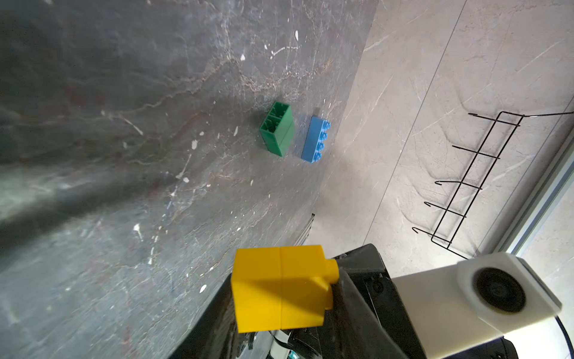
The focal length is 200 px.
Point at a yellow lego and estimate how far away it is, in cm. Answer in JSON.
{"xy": [281, 289], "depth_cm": 8.2}
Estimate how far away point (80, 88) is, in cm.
6.5
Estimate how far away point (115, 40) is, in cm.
6.8
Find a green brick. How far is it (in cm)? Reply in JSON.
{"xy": [277, 129], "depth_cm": 17.1}
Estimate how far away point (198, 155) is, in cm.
12.0
